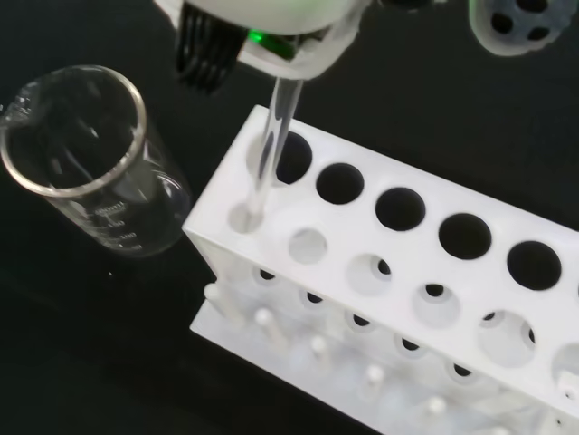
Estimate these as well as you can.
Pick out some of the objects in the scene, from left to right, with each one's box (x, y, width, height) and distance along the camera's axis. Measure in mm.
1. glass beaker: [0, 66, 192, 190], 302 mm
2. white test tube rack: [184, 107, 395, 328], 225 mm

